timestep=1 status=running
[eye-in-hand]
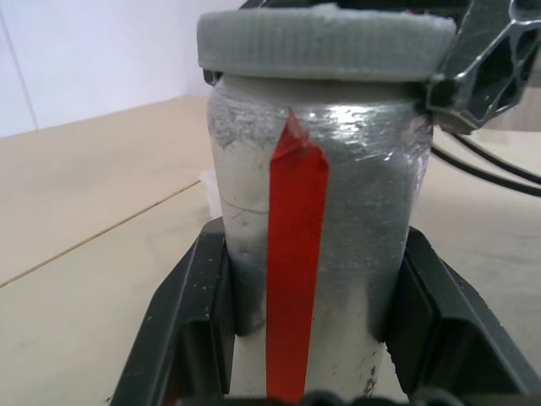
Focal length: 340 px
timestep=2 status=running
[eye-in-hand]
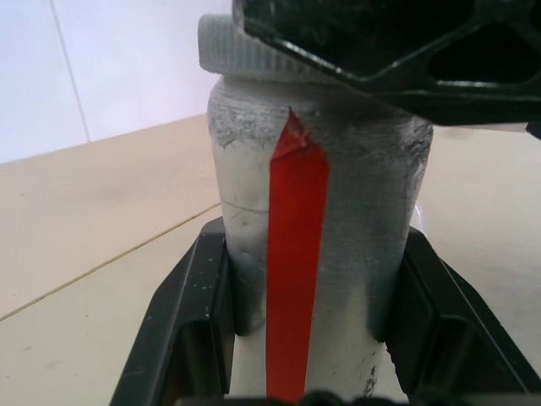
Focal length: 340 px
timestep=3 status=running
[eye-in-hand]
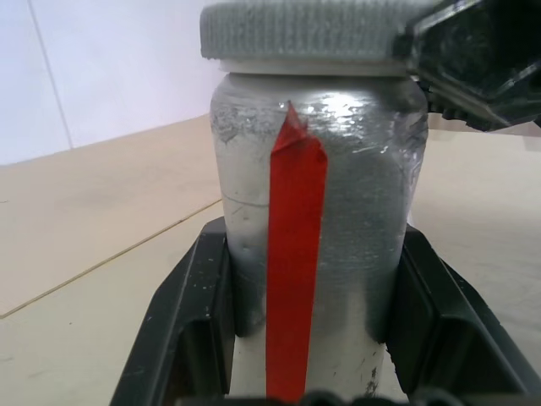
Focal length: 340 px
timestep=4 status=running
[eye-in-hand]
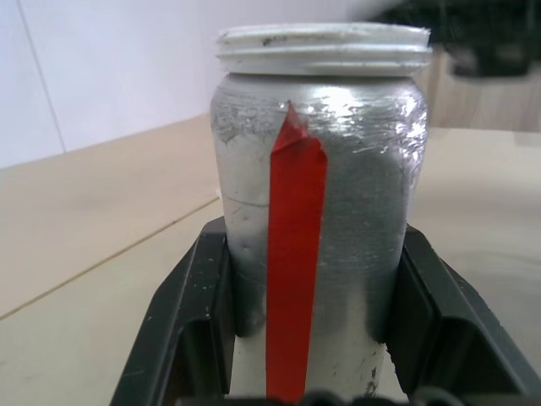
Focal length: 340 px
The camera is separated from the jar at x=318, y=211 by 2.3in.
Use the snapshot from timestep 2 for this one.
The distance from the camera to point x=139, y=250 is 10.8in.
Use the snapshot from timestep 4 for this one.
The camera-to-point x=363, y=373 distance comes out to 3.1in.
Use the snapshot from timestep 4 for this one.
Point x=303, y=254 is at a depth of 2.4in.
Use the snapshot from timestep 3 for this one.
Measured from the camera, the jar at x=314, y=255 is 2.3in away.
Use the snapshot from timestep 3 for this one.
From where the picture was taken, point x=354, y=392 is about 3.2in away.
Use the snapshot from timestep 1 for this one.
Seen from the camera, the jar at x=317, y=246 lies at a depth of 2.3in.
